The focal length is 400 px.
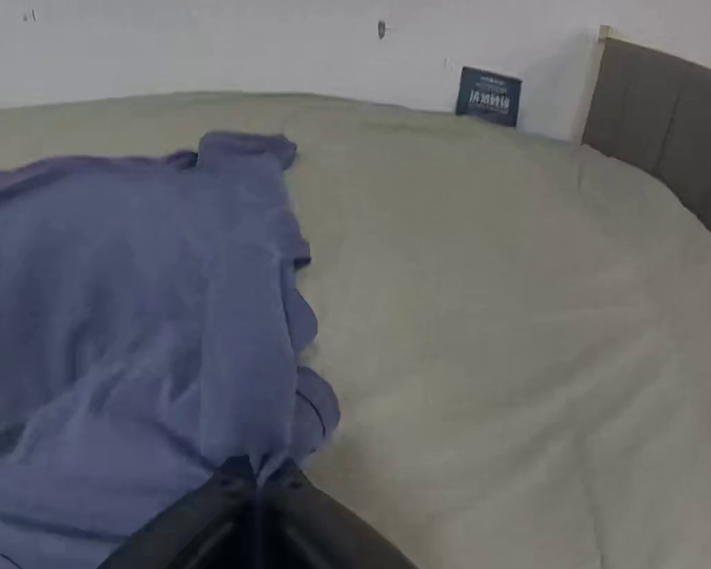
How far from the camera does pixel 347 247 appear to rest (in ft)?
1.153

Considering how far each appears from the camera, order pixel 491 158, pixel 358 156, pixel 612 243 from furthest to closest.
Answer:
pixel 491 158 > pixel 358 156 > pixel 612 243

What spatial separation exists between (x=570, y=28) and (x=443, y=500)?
1170 millimetres

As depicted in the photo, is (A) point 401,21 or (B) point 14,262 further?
(A) point 401,21

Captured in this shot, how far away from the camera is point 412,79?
930 mm

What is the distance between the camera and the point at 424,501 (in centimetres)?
18.7

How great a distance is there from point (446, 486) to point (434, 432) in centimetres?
3.4

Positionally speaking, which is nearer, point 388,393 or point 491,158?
point 388,393

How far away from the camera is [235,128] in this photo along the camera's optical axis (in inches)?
23.54

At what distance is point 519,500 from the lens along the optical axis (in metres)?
0.193

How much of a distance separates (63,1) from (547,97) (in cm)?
134.4

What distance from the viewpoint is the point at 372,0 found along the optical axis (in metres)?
0.802

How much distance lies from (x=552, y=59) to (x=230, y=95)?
85.7cm

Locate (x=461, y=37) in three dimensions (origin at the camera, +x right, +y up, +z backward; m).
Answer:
(0.297, 0.612, -0.870)

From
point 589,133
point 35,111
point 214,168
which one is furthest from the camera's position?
point 589,133

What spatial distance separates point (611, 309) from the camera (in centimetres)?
33.7

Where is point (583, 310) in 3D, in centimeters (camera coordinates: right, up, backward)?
(21.0, -2.3, -32.9)

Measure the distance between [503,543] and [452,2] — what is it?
3.458 feet

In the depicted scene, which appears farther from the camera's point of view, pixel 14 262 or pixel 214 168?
pixel 214 168

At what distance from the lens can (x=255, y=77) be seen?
889 millimetres

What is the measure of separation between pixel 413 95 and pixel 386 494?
97.9cm

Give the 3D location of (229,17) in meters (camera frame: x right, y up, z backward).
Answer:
(-0.271, 0.655, -0.788)

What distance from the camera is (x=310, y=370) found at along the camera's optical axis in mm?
233
